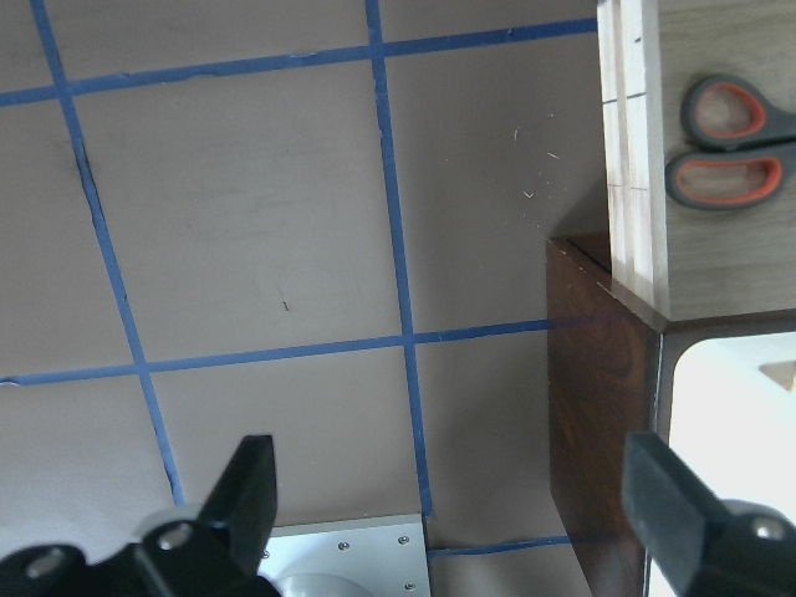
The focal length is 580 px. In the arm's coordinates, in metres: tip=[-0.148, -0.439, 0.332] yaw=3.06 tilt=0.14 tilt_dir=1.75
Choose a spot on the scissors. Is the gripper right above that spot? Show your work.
Scissors: at (726, 143)
Going straight down, the gripper lands at: (415, 208)
Offset right in the image ≈ 0.176 m
Offset up in the image ≈ 0.059 m
Image right, in the arm's axes = (cos(yaw), sin(yaw)) = (cos(3.06), sin(3.06)) = (-0.997, 0.082)
Image up, in the arm's axes = (-sin(yaw), cos(yaw)) = (-0.082, -0.997)
Move = offset right × image right + offset up × image up = 0.176 × (-0.997, 0.082) + 0.059 × (-0.082, -0.997) = (-0.180, -0.044) m
New position = tip + move = (-0.148, -0.439) + (-0.180, -0.044) = (-0.328, -0.483) m
Distance to move = √((-0.180)² + (-0.044)²) = 0.185 m
Lined up (within 0.02 m)? 0.185 ≥ 0.02, so no
